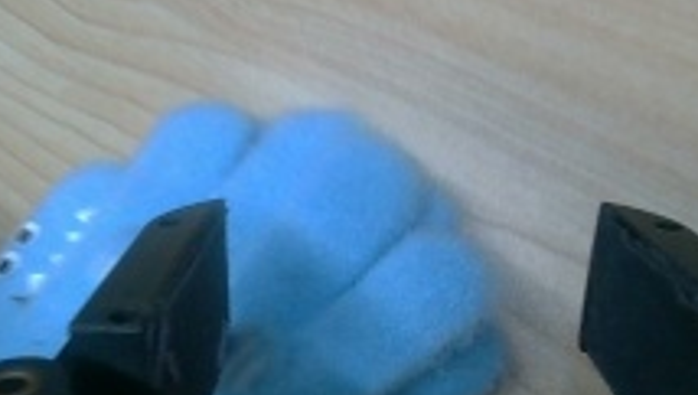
Operator: Does the surface at x=327, y=151 appear deeper in the image than the surface at x=145, y=76? Return a boolean.
Robot: false
Operator: Please tell me the depth of the surface at x=435, y=262 as seen from the camera. Answer in cm.
Robot: 9.7 centimetres
Operator: Is it more than 30 centimetres from the camera to the surface at x=265, y=184? Return a boolean.
Robot: false
Operator: Estimate depth: the surface at x=122, y=24. Answer in cm.
Robot: 17.8 centimetres
